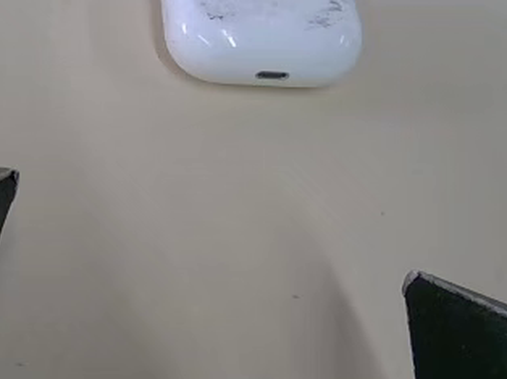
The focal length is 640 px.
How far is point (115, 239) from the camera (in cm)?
12.7
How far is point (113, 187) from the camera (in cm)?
13.3
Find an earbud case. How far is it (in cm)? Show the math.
Location: (259, 8)
Endpoints: (162, 7), (359, 15)
Size in the image = √((359 − 162)² + (15 − 7)²) = 197 px
True size ≈ 4.6 cm
Distance from the camera = focal length × true size ÷ size in the image = 640 × 4.6 ÷ 197 = 14.9 cm
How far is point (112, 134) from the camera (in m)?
0.139
